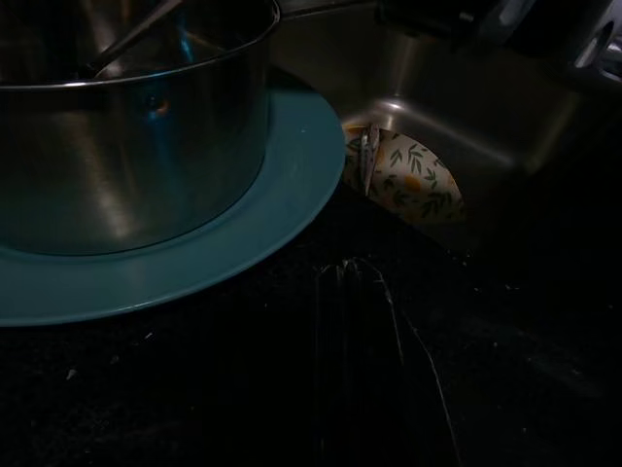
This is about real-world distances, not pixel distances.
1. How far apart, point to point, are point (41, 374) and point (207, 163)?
9.0 centimeters.
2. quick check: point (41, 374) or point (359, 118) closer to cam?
Point (41, 374).
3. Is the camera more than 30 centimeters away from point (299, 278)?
No.
